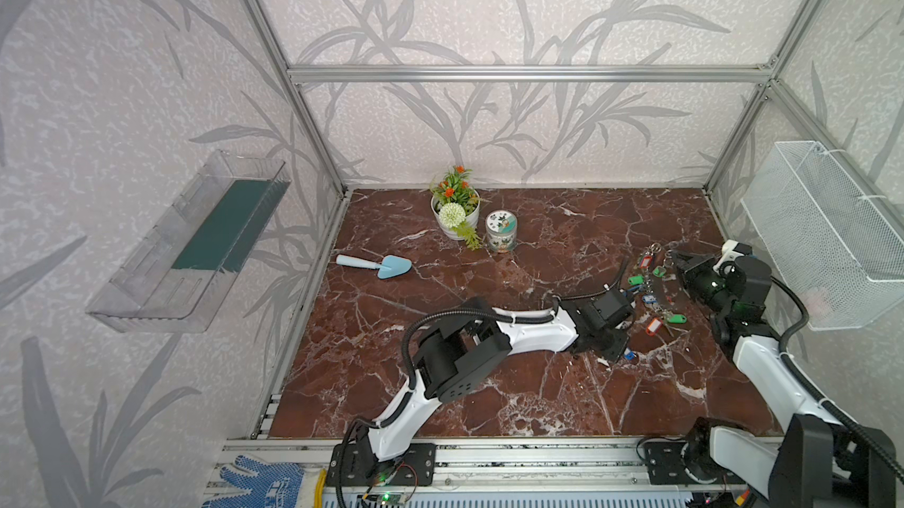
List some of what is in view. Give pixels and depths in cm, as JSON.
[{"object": "blue dotted work glove", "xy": [276, 497], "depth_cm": 70.5}, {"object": "printed snack jar", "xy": [501, 225], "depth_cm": 103.4}, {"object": "white wire mesh basket", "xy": [845, 260], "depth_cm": 64.1}, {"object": "potted artificial flower plant", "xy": [456, 200], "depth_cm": 100.6}]
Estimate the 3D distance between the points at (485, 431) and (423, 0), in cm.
93.2
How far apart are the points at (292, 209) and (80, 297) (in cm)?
53.3
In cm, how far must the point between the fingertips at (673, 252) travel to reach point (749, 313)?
22.4
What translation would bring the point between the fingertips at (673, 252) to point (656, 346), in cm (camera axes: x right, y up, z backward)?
-1.6, -22.5, -5.4
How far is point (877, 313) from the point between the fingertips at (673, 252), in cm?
34.8
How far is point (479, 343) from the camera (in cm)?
52.0
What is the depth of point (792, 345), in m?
0.942
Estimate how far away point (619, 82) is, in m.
1.022
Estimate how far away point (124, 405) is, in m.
0.581
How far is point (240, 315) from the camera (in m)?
0.832
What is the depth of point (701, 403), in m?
0.830
